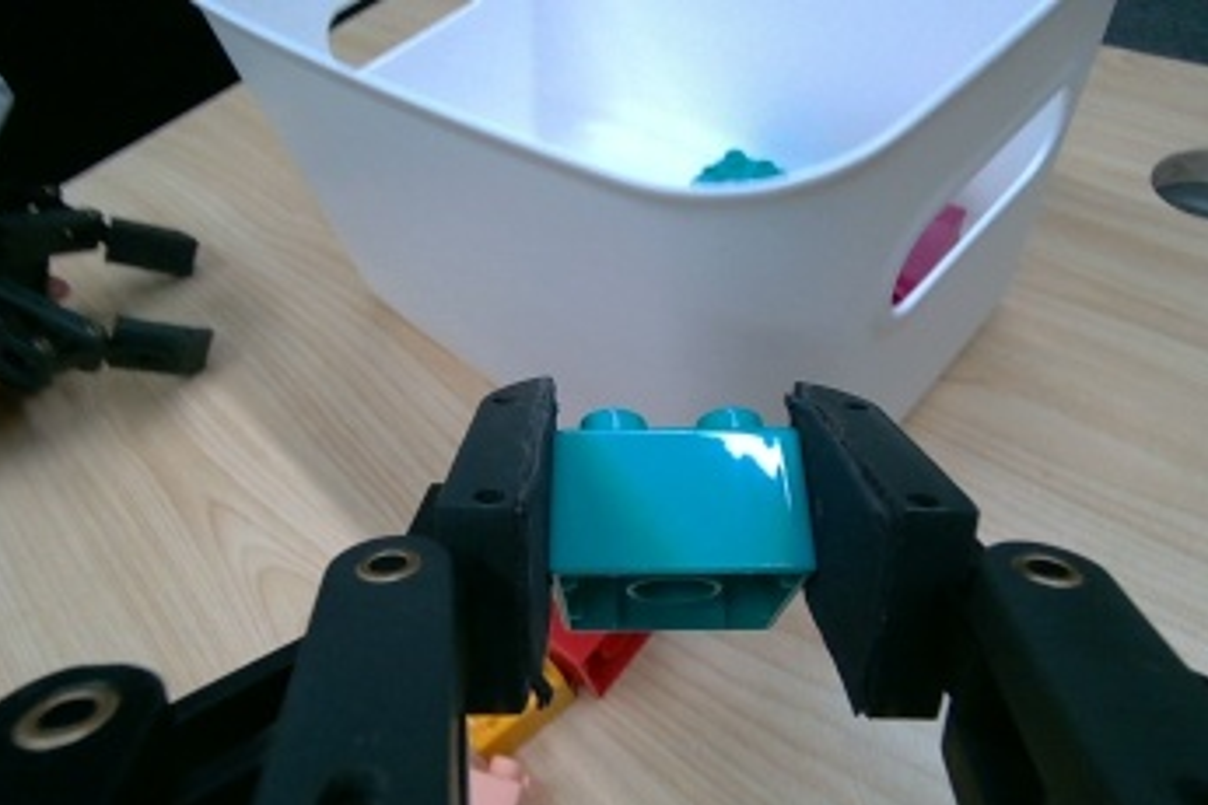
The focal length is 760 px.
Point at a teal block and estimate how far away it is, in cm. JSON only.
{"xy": [681, 544], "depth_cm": 9.4}
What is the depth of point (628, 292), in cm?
16.9
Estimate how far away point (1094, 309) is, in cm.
28.8
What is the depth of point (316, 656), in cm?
5.9
